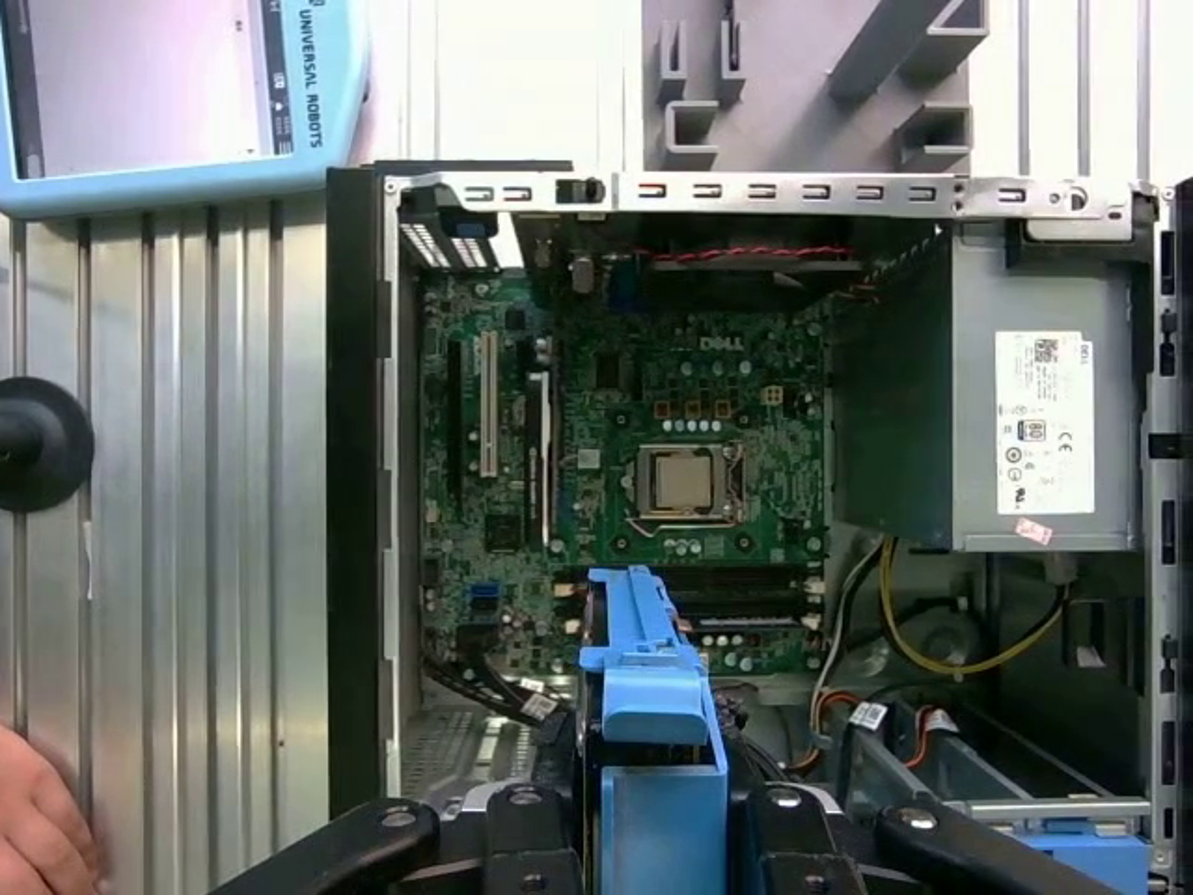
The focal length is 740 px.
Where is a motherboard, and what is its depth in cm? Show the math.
Pixel: (603, 433)
Opposite edges: (424, 474), (824, 474)
Apparent size = 824 - 424 = 400 px
True size ≈ 24.3 cm
Distance from the camera = focal length · true size / apparent size = 740 · 24.3 / 400 = 45.0 cm
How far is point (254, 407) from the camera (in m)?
0.457
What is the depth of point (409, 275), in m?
0.386
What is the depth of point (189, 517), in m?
0.457
